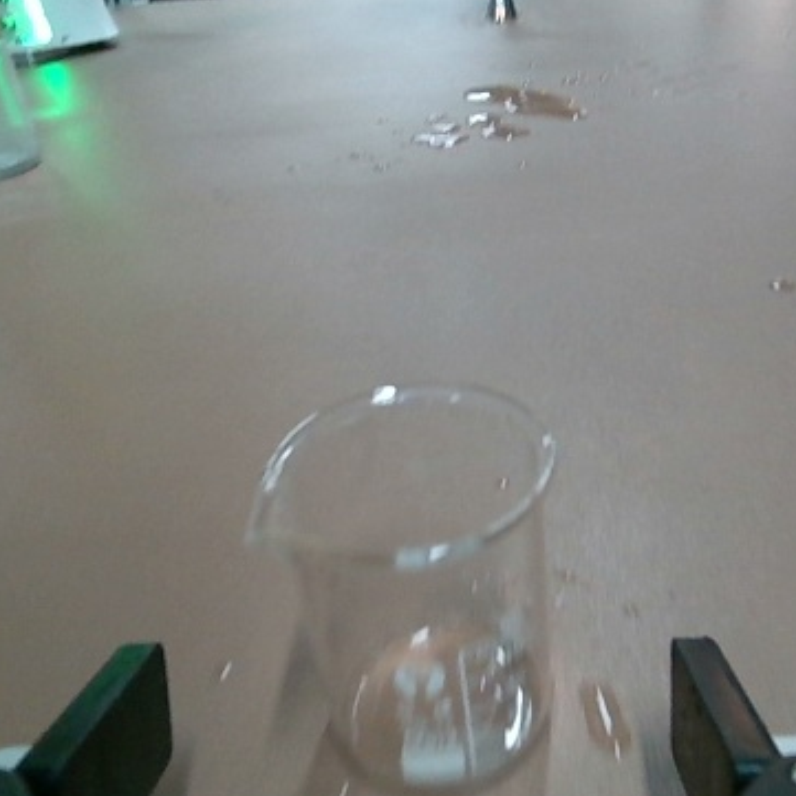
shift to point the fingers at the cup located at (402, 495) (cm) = left: 0.9, up: 0.9
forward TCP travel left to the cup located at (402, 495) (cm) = 7.2
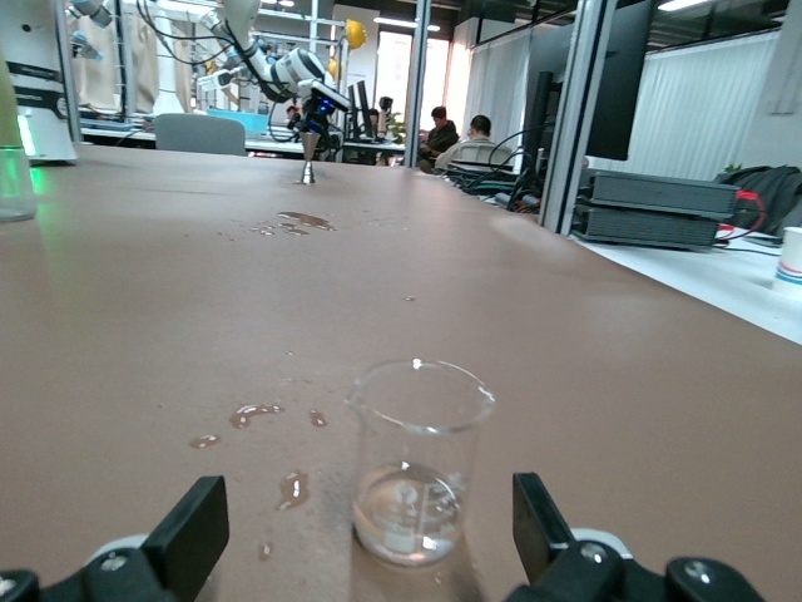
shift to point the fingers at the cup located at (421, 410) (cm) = right: 1.9, up: 0.7
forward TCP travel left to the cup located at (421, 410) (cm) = 5.1
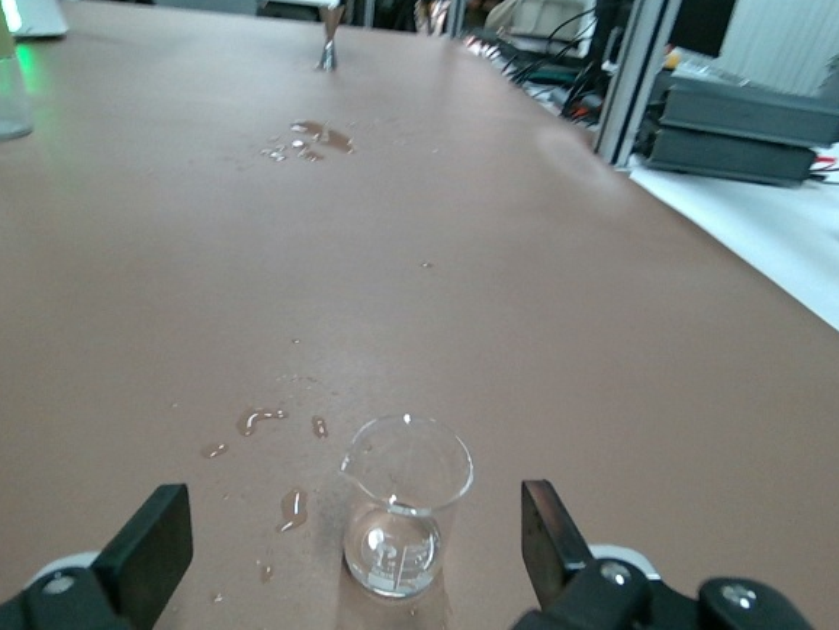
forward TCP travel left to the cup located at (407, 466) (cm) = 12.6
